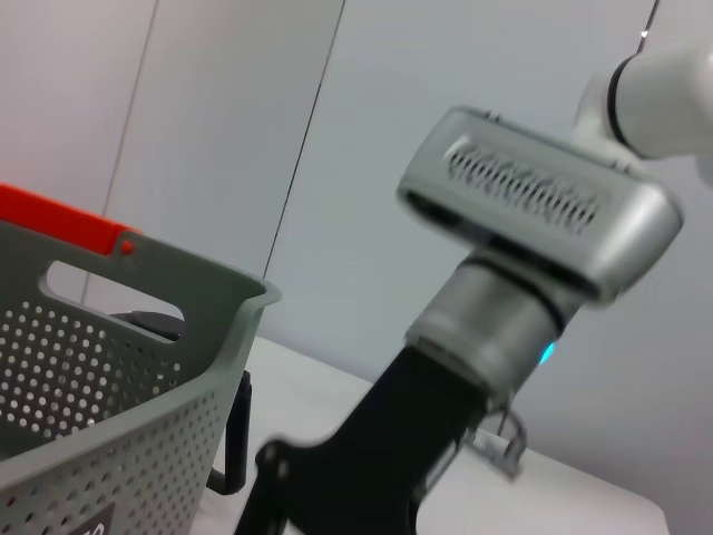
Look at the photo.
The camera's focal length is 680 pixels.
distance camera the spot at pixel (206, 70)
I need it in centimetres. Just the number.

73.3

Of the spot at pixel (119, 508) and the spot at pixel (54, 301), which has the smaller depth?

spot at pixel (119, 508)

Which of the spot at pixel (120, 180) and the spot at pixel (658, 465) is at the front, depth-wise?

spot at pixel (120, 180)

